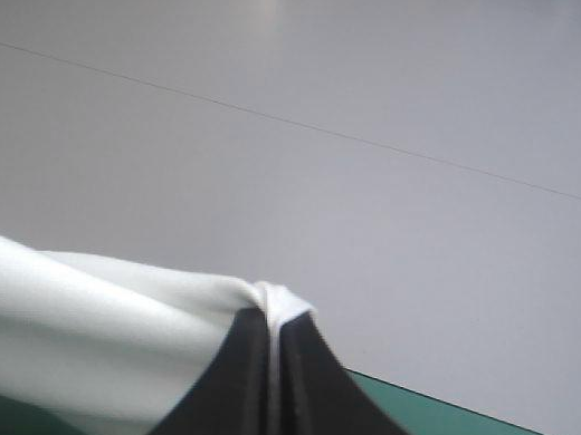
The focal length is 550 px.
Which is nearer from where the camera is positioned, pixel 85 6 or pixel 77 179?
pixel 77 179

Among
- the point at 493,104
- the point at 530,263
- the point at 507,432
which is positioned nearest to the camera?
the point at 507,432

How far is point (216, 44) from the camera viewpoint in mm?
1033

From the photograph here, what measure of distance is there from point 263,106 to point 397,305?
0.419 m

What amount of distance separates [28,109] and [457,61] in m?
0.811

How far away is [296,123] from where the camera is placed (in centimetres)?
87.7

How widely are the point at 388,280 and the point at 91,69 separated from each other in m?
0.597

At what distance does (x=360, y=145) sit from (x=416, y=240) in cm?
20.5

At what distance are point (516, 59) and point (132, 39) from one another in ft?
2.589

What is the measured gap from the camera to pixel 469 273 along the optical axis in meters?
0.690

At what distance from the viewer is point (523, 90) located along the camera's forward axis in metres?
1.076

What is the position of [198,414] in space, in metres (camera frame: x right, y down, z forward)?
(-0.013, 0.028, 0.078)

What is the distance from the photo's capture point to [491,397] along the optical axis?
56.4 centimetres

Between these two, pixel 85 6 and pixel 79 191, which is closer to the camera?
pixel 79 191

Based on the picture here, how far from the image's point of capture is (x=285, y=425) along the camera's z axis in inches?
3.98

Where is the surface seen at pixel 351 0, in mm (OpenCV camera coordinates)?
(144, -516, 1310)

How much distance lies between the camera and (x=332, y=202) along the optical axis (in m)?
0.748

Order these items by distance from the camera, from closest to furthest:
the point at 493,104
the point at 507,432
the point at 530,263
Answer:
the point at 507,432, the point at 530,263, the point at 493,104

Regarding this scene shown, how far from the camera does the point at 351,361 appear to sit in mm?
566

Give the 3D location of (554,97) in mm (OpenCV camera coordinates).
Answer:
(500, -229, 1077)

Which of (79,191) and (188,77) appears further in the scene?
(188,77)

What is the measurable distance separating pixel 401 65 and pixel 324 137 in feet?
1.073

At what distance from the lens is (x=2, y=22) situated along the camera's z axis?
0.968m
